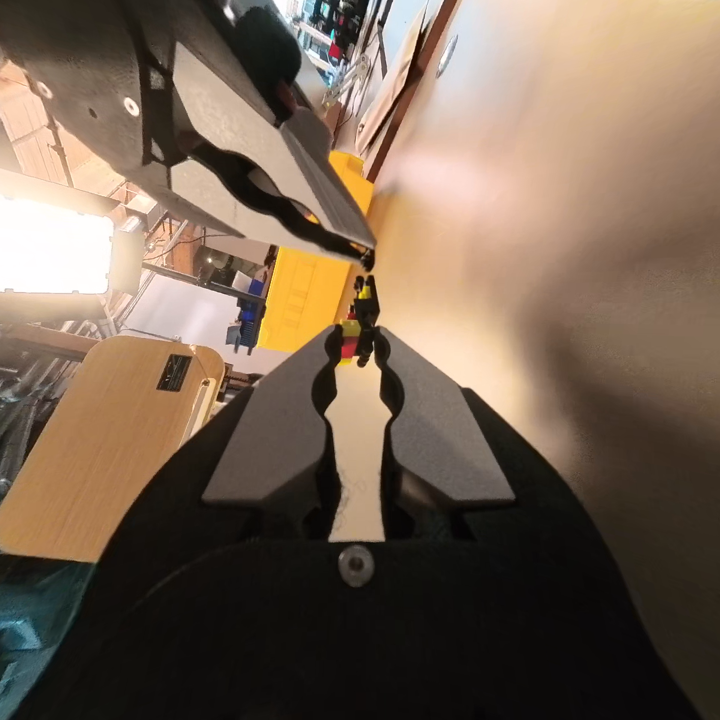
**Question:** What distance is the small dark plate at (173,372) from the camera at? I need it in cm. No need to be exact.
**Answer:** 53 cm

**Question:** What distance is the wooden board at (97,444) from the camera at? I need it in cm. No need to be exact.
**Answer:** 47 cm

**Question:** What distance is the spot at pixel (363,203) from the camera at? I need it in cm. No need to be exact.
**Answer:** 43 cm

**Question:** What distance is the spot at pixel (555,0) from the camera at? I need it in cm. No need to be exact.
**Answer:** 16 cm

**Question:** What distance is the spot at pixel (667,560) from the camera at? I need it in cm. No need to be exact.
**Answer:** 7 cm

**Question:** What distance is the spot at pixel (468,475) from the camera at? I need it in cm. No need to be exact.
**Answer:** 7 cm

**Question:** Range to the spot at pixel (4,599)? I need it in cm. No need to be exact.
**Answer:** 338 cm

